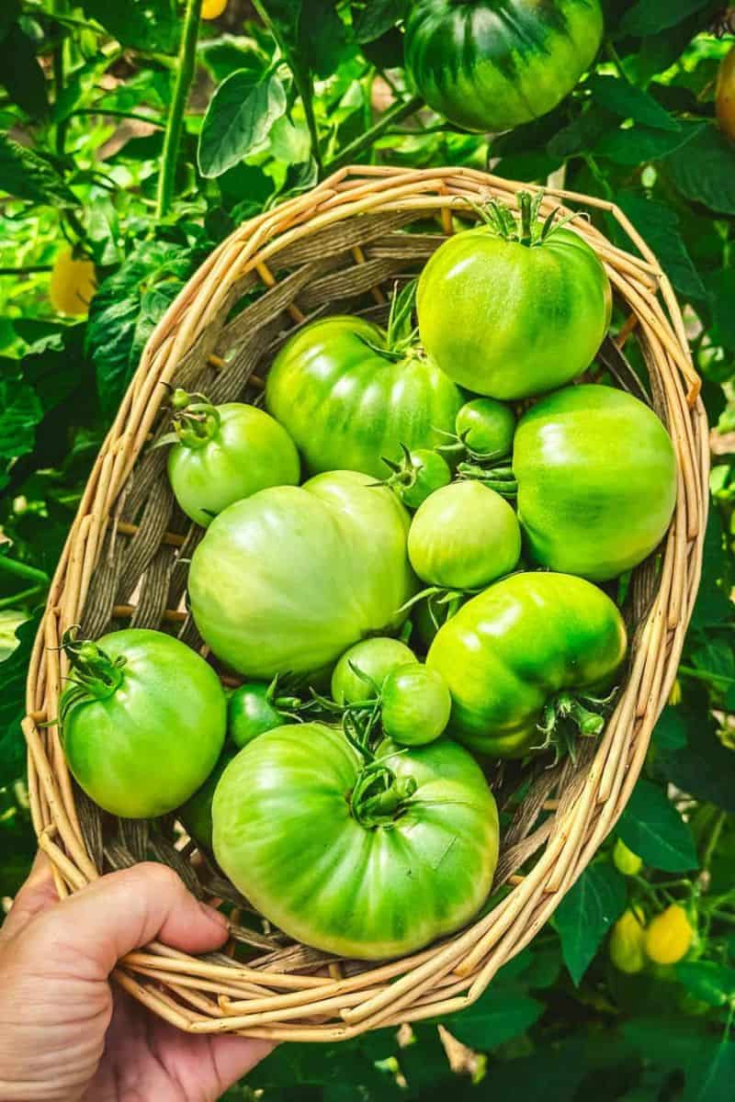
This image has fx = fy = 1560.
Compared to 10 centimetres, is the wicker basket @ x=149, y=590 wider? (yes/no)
Yes
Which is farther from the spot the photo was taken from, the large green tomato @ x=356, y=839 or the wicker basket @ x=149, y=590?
The wicker basket
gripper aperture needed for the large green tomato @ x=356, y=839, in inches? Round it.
4 inches
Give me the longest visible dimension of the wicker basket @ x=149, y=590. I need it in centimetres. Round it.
34 centimetres
